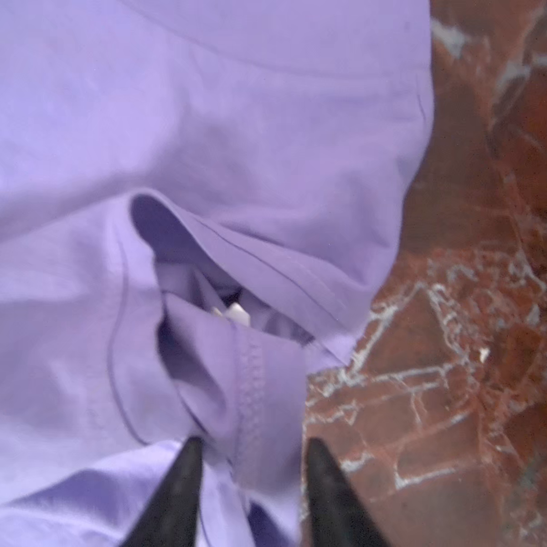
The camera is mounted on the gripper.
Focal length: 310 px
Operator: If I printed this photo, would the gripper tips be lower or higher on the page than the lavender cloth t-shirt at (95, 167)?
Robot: The gripper tips are lower in the photo.
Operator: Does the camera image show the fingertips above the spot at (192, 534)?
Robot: Yes.
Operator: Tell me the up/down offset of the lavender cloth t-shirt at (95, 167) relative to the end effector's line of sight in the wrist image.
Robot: Just 6.7 cm up.
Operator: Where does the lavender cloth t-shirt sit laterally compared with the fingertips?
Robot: About 6.1 cm left.
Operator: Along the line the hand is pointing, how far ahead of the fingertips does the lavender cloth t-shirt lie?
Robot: Close to 7.0 cm.
